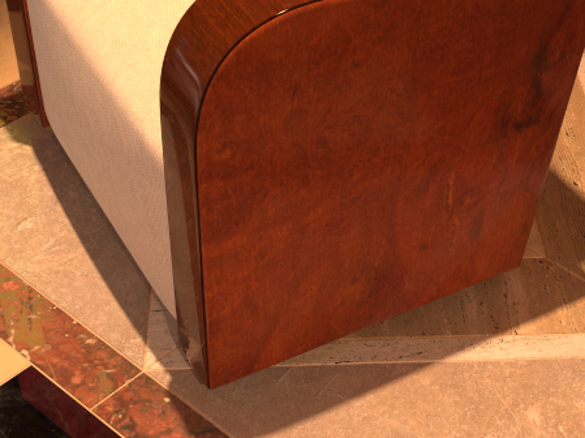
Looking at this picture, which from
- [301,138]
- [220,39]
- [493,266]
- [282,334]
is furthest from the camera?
[493,266]

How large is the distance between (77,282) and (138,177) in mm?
315

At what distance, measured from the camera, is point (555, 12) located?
4.65 feet

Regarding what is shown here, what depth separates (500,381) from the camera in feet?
5.30

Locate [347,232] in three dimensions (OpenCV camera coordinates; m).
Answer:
(0.07, 0.02, 1.48)

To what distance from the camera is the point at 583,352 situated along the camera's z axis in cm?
166

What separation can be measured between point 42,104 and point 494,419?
35.2 inches

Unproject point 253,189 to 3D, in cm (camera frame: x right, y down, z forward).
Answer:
(-4, -3, 136)

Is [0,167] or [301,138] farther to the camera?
[0,167]

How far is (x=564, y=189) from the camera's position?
1.93 metres

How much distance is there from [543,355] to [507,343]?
56 mm

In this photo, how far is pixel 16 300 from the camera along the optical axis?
1732mm

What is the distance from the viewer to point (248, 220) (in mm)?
1385

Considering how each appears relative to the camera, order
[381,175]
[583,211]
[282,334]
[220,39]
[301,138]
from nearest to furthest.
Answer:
[220,39]
[301,138]
[381,175]
[282,334]
[583,211]

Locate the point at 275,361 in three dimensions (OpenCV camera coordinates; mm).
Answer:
(-22, 193, 1577)

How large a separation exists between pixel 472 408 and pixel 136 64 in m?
0.65

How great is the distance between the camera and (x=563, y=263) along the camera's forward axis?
1.80 metres

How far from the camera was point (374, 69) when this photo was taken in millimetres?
1331

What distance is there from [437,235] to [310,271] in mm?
198

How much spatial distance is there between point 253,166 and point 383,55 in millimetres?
196

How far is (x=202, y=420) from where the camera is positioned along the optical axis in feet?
5.14

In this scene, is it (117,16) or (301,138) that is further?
(117,16)

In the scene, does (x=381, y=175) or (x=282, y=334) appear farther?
(x=282, y=334)
